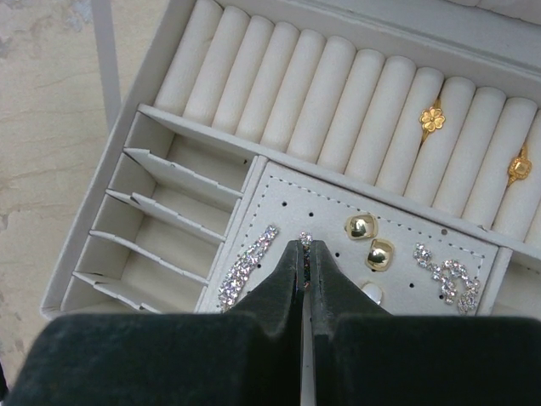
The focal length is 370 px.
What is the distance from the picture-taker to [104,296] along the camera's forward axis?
0.609ft

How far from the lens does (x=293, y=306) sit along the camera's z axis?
0.265 feet

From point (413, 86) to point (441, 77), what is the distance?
0.01 metres

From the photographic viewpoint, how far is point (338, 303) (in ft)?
0.27

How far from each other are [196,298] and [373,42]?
15.1cm

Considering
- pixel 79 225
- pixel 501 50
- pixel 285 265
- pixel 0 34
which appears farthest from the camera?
pixel 0 34

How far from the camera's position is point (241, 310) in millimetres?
79

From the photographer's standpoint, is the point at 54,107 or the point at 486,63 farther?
the point at 54,107

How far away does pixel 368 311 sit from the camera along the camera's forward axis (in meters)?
0.07

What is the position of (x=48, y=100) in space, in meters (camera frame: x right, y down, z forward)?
(-0.158, -0.074, 0.283)

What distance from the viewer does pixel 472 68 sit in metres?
0.14

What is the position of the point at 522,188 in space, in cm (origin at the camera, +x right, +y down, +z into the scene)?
(10.5, -0.6, 14.2)

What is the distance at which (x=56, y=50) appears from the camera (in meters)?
0.28

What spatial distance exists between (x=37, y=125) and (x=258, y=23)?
0.20m

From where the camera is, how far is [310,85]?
0.17 metres

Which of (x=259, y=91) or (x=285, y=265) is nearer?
(x=285, y=265)

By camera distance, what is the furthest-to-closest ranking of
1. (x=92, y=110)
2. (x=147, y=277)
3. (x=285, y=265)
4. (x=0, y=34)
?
(x=0, y=34)
(x=92, y=110)
(x=147, y=277)
(x=285, y=265)

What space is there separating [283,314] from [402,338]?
0.156 feet

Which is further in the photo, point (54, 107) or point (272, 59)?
point (54, 107)

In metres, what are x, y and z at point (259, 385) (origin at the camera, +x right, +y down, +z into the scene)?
(-0.001, 0.020, 0.040)

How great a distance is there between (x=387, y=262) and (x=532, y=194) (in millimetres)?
67

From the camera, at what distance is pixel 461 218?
0.15m

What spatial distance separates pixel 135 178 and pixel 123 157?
1.5cm
